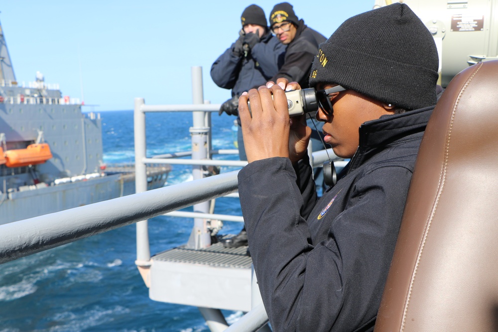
[request] i need the depth for the black sunglasses
[reply] 1.36 m.
[request] width of the black knit beanie at (382, 57)?
[reply] 0.21 m.
